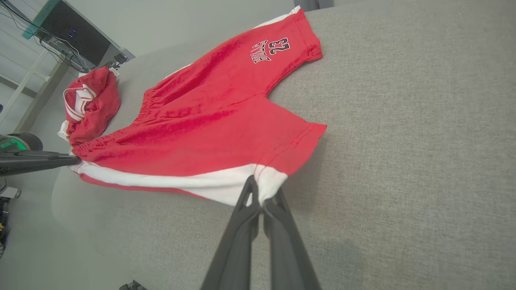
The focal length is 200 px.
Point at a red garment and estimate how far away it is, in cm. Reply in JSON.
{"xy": [92, 101], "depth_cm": 43.2}
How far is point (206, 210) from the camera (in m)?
0.25
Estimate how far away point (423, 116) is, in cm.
18.6
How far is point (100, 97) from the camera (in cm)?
42.9
